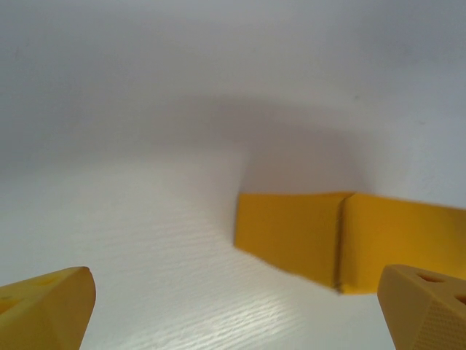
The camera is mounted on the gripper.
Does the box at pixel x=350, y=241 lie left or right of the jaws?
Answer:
Right
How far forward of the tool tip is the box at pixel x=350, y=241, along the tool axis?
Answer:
2.7 cm
